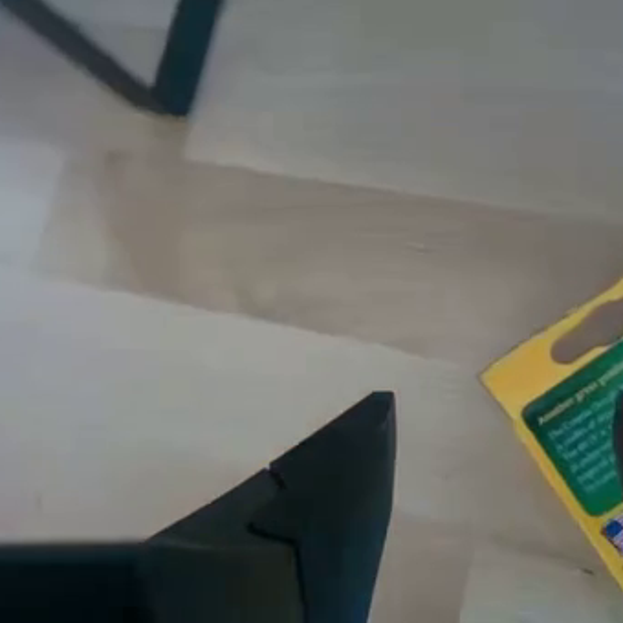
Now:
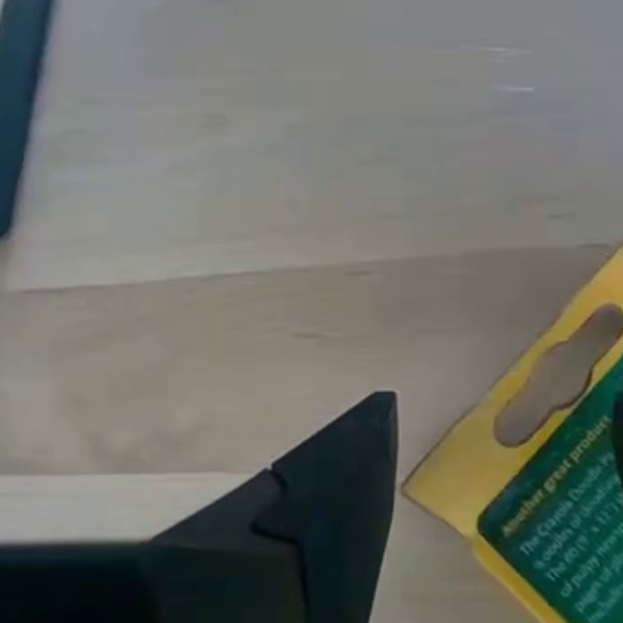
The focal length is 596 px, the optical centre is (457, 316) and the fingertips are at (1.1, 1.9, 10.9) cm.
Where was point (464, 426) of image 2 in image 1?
[530, 343]
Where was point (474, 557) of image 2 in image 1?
[515, 432]
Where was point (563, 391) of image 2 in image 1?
[605, 334]
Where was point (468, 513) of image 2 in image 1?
[517, 402]
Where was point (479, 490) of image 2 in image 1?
[529, 388]
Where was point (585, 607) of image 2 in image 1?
[584, 480]
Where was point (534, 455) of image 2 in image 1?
[573, 373]
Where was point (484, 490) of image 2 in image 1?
[533, 389]
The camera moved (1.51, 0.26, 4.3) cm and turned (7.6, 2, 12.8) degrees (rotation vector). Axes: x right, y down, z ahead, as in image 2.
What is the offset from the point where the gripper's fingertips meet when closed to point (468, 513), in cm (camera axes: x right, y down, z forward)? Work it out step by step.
Match in image 1: (517, 402)
Lens distortion: small
Without the rotation = (517, 402) rotated by (-7.6, -2, -12.8) degrees = (524, 470)
Disparity in x = 524 - 468 = 56 px
Pixels from centre = 524 - 457 = 67 px
Depth = (focal length * move right - pixels from centre * move ahead) / disparity = (596 * 1.51 - 67 * 4.3) / 56 = (899.96 - 288.1) / 56 = 611.86 / 56 = 10.9 cm
Right of the camera = (x - centre x) * depth / focal length = (468 - 457) * 10.9 / 596 = 0.2 cm
Down from the camera = (y - centre y) * depth / focal length = (513 - 316) * 10.9 / 596 = 3.6 cm
Offset = (right, down, depth) - fingertips = (0.2, 3.6, 10.9) - (1.1, 1.9, 10.9) = (-0.9, 1.7, 0.0) cm
If I closed now, would that point be between the fingertips? maybe
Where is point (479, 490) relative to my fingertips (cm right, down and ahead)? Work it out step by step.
Match in image 1: (529, 388)
Lens distortion: small
Without the rotation = (529, 388) rotated by (-7.6, -2, -12.8) degrees = (533, 453)
Disparity in x = 533 - 479 = 54 px
Pixels from centre = 533 - 457 = 76 px
Depth = (focal length * move right - pixels from centre * move ahead) / disparity = (596 * 1.51 - 76 * 4.3) / 54 = (899.96 - 326.8) / 54 = 573.16 / 54 = 10.6 cm
Right of the camera = (x - centre x) * depth / focal length = (479 - 457) * 10.6 / 596 = 0.4 cm
Down from the camera = (y - centre y) * depth / focal length = (490 - 316) * 10.6 / 596 = 3.1 cm
Offset = (right, down, depth) - fingertips = (0.4, 3.1, 10.6) - (1.1, 1.9, 10.9) = (-0.7, 1.2, -0.3) cm
If I closed now, would that point be between the fingertips? maybe
